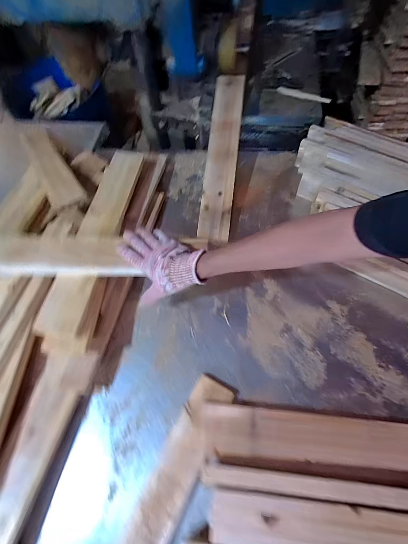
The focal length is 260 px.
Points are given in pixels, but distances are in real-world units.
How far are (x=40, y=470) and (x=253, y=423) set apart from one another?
362 mm

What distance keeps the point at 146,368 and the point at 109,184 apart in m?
0.440

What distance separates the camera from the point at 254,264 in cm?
40.3

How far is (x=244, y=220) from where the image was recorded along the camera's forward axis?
2.135 feet

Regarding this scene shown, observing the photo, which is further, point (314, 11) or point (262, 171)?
point (314, 11)

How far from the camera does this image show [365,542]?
322 mm

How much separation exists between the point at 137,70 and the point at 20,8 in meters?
0.294

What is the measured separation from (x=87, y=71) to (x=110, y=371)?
97.8 centimetres

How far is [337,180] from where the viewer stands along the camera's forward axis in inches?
23.81

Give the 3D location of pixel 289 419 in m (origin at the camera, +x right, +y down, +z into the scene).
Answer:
(0.145, 0.251, 0.434)

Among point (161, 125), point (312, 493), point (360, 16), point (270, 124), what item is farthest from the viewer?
point (360, 16)

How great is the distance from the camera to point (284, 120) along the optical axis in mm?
695

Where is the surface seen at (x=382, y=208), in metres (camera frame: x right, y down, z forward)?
(0.196, -0.070, 0.282)

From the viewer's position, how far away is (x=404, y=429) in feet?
1.370

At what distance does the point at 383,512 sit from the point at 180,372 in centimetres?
35.2

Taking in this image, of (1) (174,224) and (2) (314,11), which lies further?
(2) (314,11)

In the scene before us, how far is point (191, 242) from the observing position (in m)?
0.541

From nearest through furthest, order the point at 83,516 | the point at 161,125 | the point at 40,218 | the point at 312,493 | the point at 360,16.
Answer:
the point at 312,493, the point at 83,516, the point at 40,218, the point at 161,125, the point at 360,16

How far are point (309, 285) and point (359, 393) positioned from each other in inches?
8.80

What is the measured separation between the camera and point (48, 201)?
60.2 centimetres

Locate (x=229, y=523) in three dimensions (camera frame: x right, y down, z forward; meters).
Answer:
(0.035, 0.338, 0.344)

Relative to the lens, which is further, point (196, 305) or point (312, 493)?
point (196, 305)

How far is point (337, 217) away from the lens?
32.0 centimetres
